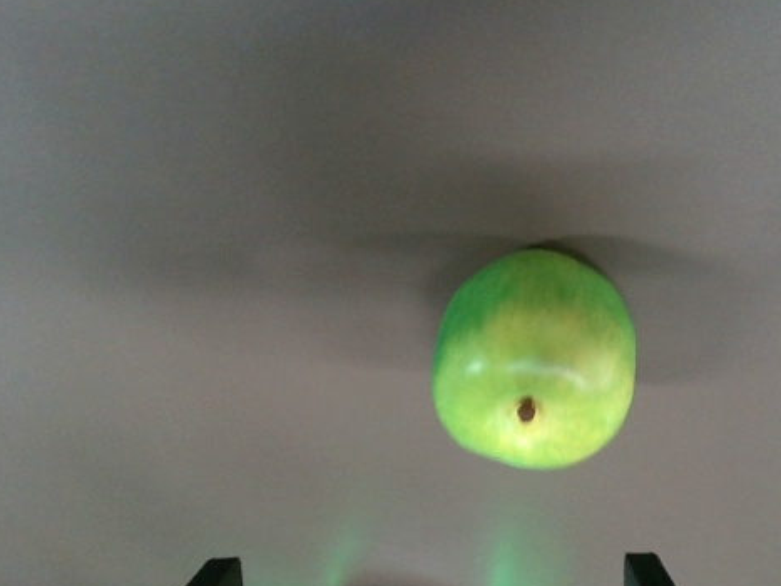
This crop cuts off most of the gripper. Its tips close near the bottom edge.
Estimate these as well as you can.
**The green apple: how do the jaws need to move on all three axes to get there? No need to be exact.**
right 3cm, up 4cm and forward 7cm

